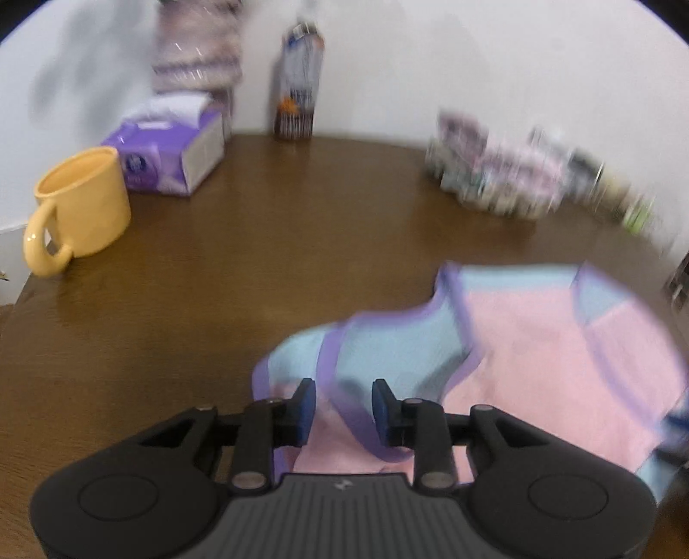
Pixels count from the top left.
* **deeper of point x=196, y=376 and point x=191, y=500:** Point x=196, y=376
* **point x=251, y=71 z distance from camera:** 39 centimeters
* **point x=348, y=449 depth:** 16 centimeters
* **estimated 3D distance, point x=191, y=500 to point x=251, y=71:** 56 centimeters
